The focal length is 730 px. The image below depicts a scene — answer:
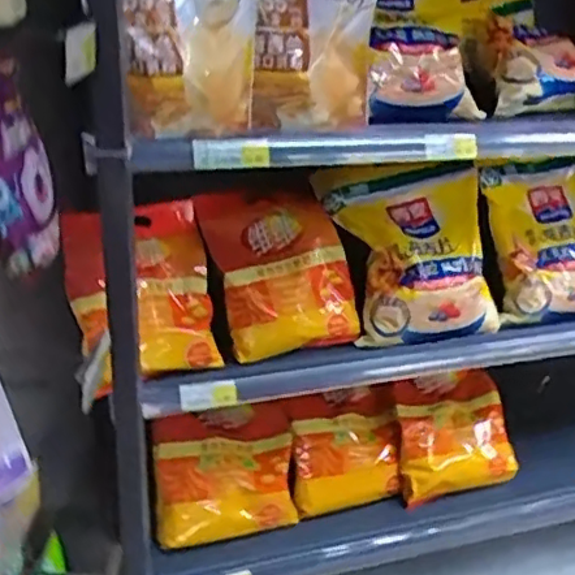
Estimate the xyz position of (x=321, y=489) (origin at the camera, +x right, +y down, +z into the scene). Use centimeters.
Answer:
(6.1, 35.6, 129.7)

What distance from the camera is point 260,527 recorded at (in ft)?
4.18

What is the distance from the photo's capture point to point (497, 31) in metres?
1.23

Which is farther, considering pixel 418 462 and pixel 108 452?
pixel 108 452

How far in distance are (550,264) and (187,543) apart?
78.6cm

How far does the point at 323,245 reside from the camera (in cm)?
121.9

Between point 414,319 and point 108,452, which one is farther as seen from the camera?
point 108,452

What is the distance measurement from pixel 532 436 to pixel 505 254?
48.2 cm

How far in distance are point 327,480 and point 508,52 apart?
0.80 metres

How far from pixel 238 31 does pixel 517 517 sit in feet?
3.41

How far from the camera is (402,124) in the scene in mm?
1101

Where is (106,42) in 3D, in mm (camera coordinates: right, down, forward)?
(-179, -242, 720)

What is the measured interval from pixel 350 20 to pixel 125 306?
1.747 ft

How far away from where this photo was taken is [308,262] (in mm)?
1196

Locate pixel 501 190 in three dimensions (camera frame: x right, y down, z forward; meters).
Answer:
(0.383, -0.173, 1.306)

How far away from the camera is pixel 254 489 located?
1252 millimetres

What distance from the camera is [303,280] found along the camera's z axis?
1188 mm

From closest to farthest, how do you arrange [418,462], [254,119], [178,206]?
1. [254,119]
2. [178,206]
3. [418,462]

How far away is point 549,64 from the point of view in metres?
1.25

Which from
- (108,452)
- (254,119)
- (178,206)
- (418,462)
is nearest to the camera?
(254,119)

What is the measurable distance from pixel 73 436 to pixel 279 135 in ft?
2.52

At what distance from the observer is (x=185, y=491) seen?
4.045 feet
